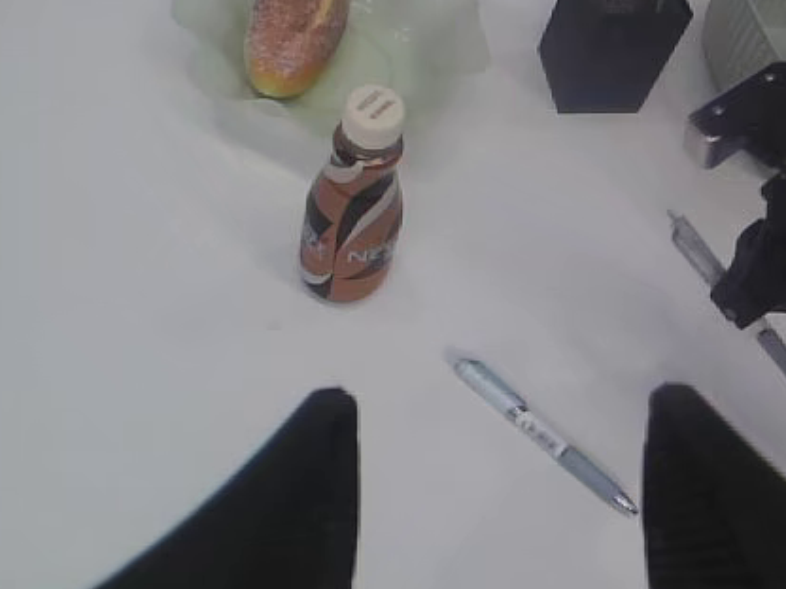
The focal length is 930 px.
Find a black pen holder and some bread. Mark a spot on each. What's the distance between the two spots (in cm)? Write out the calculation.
Black pen holder: pixel (613, 31), depth ≈ 65.6 cm
Bread: pixel (299, 17), depth ≈ 64.2 cm
Gap in the image plane ≈ 21.8 cm
Depth gap = 65.6 − 64.2 = 1.4 cm
Total distance = √(gap in the image plane² + depth gap²) = √(21.8² + 1.4²) = 21.8 cm
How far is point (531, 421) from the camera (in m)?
0.567
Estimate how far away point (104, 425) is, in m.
0.517
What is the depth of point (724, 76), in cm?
76.1
